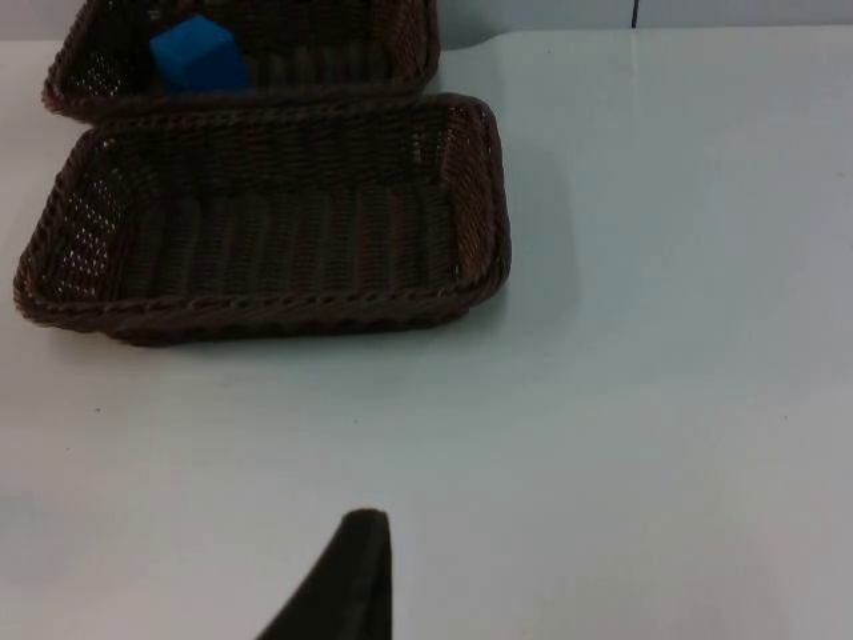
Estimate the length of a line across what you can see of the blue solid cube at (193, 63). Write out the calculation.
Actual size ≈ 6.4 cm
Endpoints: (161, 76), (238, 46)
Size in the image = √((238 - 161)² + (76 - 46)²) = 83 px
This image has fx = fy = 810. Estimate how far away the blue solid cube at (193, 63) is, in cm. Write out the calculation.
Distance = focal length × actual size / size in the image = 810 × 6.4 / 83 = 62.5 cm
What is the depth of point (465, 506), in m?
0.428
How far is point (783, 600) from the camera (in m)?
0.382
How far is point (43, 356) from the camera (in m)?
0.525
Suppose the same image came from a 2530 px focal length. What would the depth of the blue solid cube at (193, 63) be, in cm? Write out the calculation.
Distance = focal length × actual size / size in the image = 2530 × 6.4 / 83 = 195.1 cm
